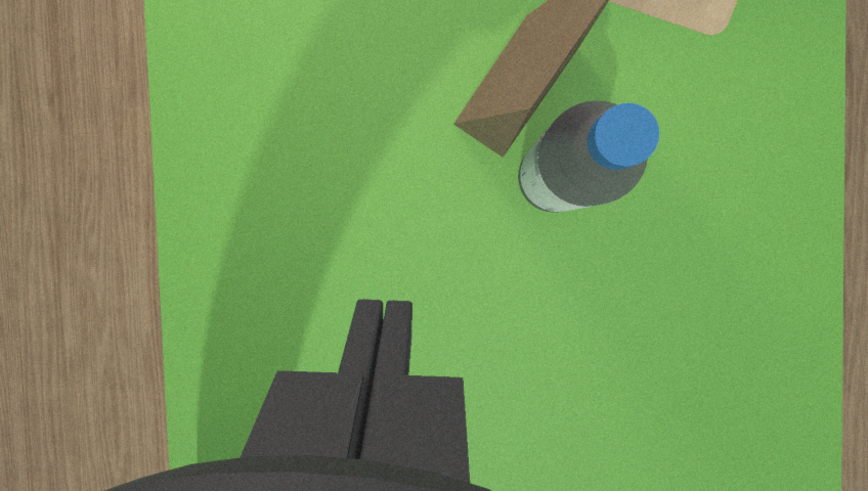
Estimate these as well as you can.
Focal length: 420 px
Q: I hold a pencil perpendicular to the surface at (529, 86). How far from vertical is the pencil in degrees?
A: 70 deg.
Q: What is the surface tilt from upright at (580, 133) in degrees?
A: 30 deg.
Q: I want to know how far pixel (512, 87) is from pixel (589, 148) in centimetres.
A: 8 cm.
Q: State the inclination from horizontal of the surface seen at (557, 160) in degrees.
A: 61 deg.
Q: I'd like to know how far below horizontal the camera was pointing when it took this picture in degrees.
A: 85 deg.
